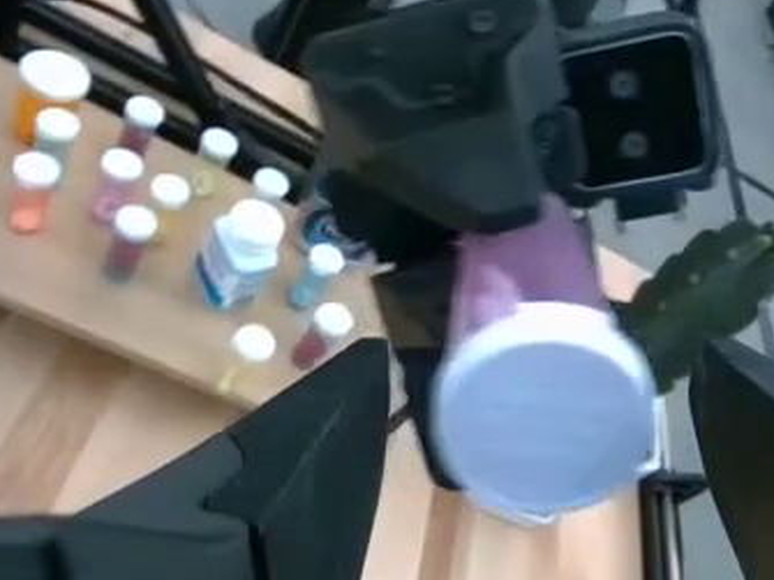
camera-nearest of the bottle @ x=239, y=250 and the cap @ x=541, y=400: the cap
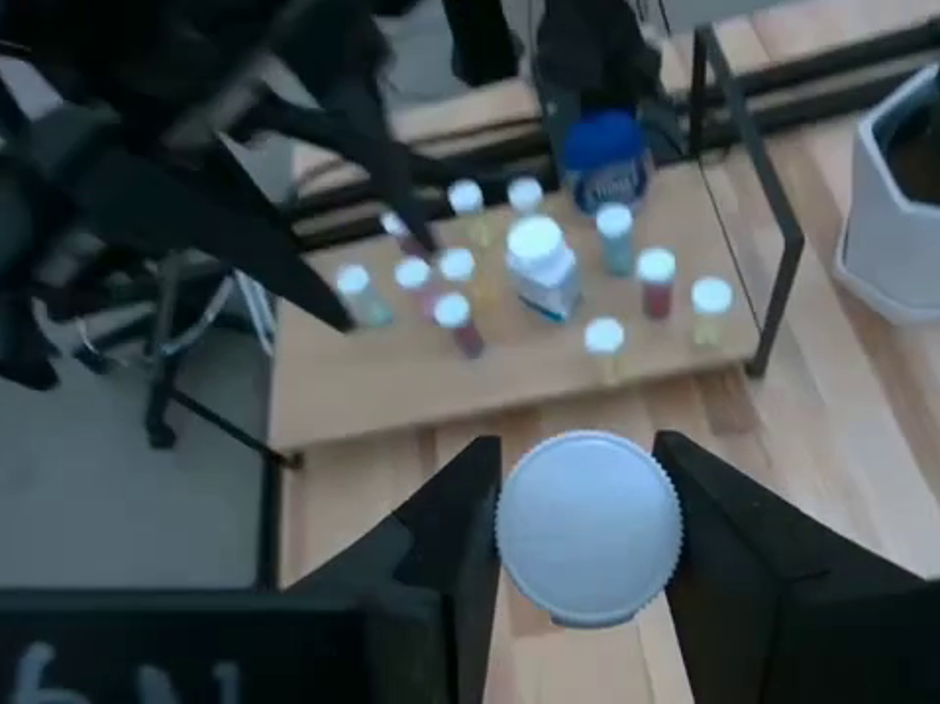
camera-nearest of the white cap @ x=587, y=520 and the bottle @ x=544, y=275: the white cap
